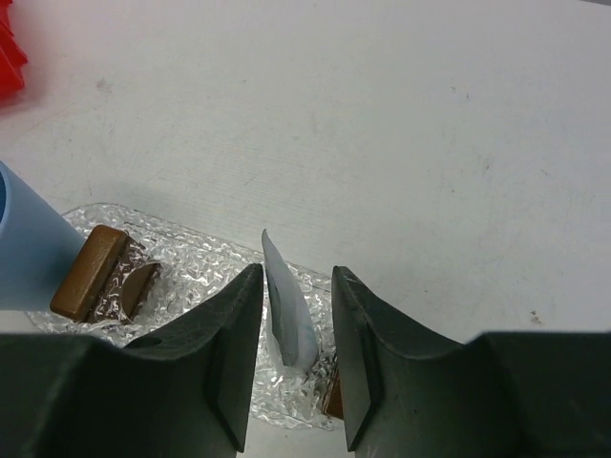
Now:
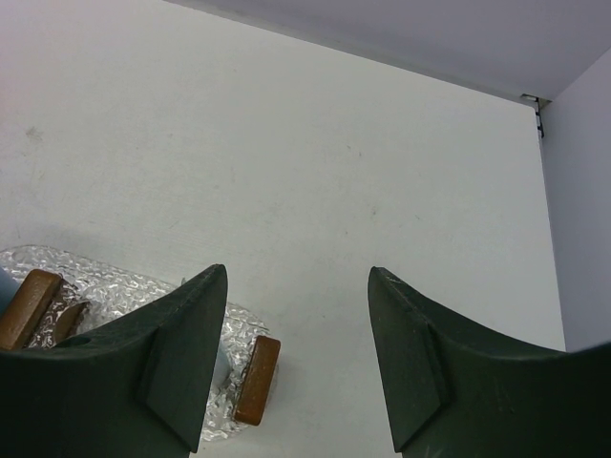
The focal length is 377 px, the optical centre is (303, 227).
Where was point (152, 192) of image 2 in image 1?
[225, 145]
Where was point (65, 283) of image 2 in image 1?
[131, 242]
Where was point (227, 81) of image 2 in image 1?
[306, 18]
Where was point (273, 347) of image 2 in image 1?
hidden
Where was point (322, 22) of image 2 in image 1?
out of view
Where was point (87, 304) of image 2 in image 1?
[157, 267]
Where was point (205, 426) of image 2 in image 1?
[289, 416]
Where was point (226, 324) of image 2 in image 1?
[314, 296]
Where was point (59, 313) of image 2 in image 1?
[126, 275]
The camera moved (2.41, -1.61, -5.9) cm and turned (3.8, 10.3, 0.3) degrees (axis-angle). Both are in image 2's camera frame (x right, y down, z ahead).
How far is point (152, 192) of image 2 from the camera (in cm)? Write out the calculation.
Same point in image 1: (225, 145)
Lens distortion: small
With the camera's turn undone = (225, 145) rotated by (-3.8, -10.3, -0.3) degrees = (152, 168)
Parallax in y = 168 - 192 = -24 px
Pixels from centre = 168 - 227 = -59 px
Depth = (focal length × move down - pixels from centre × move ahead) / parallax = (377 × (-1.61) - (-59) × (-5.9)) / (-24) = (-606.97 - 348.1) / (-24) = -955.07 / (-24) = 39.8 cm
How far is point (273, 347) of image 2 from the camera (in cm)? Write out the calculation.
Same point in image 1: hidden, so can't triangulate
Estimated depth ≈ 27.6 cm
